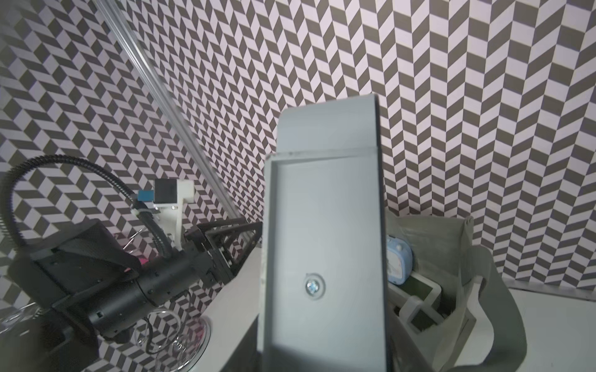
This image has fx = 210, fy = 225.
The spot at <517, 123> sits 32.6 cm from the camera.
Comparing the spot at <293, 39> and the spot at <232, 162>, the more distant object is the spot at <232, 162>.
The distance from the spot at <217, 101> to the spot at <314, 241> is 60.9 cm.
